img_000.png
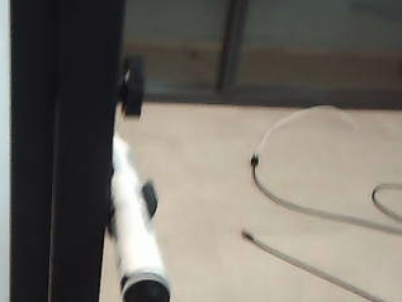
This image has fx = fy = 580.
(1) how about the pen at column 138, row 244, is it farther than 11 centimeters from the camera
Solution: yep
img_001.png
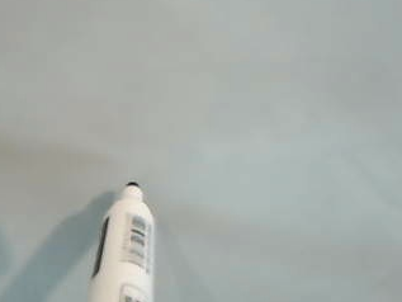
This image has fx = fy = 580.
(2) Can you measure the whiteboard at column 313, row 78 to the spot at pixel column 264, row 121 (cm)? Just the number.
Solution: 1.9
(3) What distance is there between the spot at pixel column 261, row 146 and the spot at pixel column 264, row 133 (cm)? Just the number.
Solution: 0.4
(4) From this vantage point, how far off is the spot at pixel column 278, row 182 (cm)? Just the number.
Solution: 17.7
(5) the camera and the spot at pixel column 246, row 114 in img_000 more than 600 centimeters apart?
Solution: nope
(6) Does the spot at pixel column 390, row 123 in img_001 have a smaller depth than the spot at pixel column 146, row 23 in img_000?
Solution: yep
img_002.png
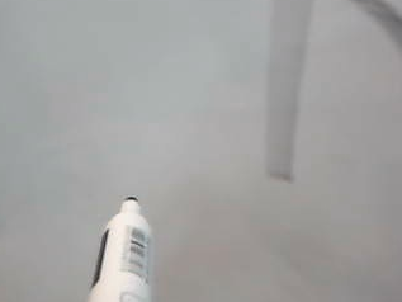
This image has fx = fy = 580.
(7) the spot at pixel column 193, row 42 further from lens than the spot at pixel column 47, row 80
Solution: nope
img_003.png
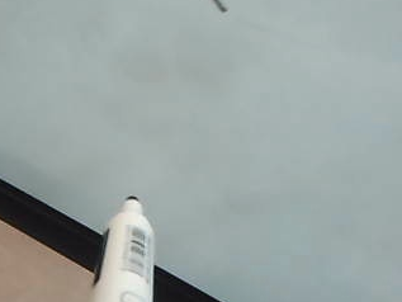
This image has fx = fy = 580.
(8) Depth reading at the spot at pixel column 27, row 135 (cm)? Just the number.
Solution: 46.7
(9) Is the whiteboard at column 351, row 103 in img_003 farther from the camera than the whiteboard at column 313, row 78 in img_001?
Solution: yep
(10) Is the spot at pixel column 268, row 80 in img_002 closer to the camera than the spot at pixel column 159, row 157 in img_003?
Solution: yep
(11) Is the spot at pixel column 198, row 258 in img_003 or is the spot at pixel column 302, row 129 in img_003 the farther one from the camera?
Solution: spot at pixel column 198, row 258 in img_003
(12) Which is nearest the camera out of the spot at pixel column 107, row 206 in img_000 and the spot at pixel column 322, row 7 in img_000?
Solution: spot at pixel column 107, row 206 in img_000
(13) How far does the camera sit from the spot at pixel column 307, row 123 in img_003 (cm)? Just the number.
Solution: 35.6
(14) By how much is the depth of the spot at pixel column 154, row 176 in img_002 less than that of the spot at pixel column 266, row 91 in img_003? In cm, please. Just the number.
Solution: 6.8
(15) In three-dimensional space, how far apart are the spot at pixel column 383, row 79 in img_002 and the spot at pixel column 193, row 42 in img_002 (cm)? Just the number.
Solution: 7.7
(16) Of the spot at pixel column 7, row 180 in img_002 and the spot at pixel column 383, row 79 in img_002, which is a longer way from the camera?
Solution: spot at pixel column 7, row 180 in img_002
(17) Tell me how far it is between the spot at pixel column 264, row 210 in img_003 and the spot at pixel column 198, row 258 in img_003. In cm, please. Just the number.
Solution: 7.1
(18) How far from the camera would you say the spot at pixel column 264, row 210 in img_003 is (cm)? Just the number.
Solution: 39.0
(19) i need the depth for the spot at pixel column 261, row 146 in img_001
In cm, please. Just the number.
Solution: 17.7
